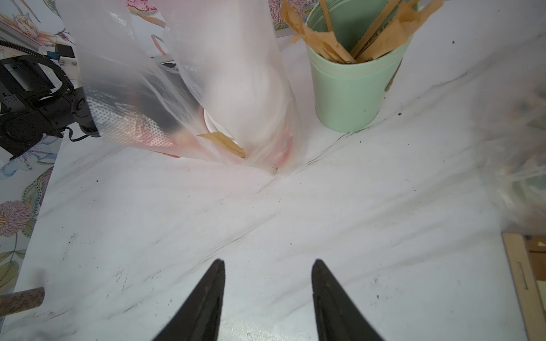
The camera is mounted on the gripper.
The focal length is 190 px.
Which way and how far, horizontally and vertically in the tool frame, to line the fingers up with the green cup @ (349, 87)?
Right 89 mm, up 65 mm
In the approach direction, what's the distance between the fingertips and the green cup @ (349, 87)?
160 mm
